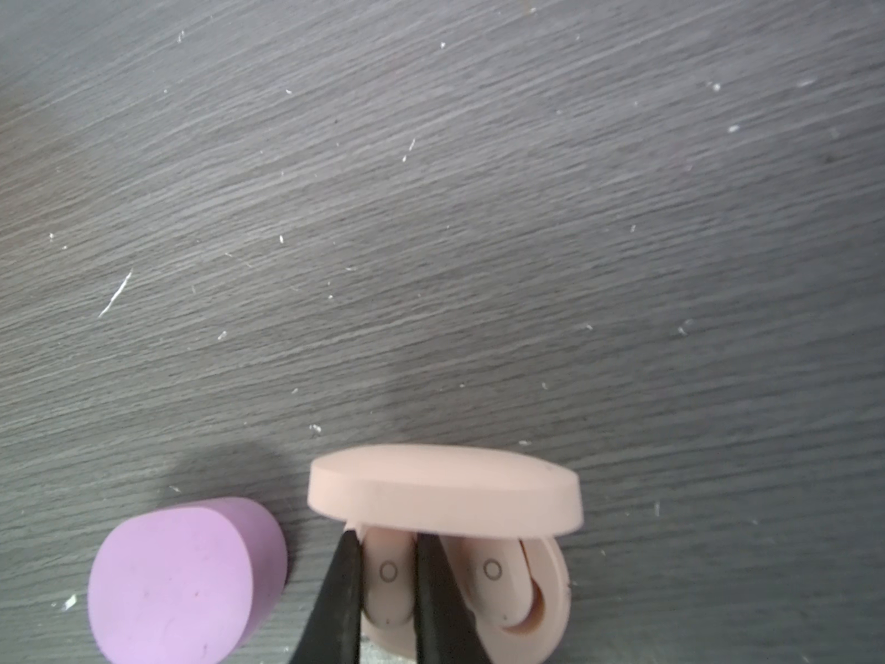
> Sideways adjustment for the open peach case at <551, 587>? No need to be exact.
4 centimetres to the right
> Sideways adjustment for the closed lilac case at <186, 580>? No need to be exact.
6 centimetres to the left
